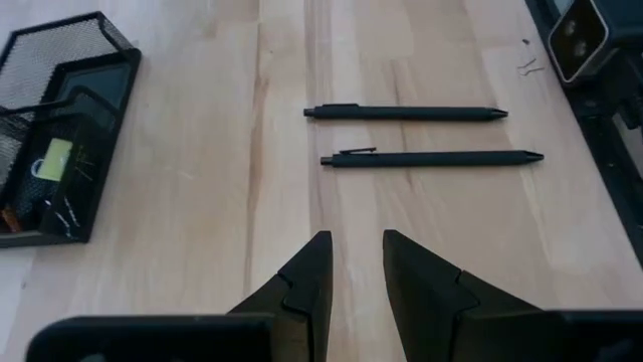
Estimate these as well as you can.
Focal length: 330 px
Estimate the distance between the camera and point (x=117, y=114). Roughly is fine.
302 mm.

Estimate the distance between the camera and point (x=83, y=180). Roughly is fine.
266 mm.

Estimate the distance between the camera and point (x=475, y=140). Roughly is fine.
225 mm.

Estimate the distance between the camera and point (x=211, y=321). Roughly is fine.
35 mm.

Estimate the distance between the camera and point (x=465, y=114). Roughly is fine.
229 mm.

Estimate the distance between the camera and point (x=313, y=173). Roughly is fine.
241 mm.

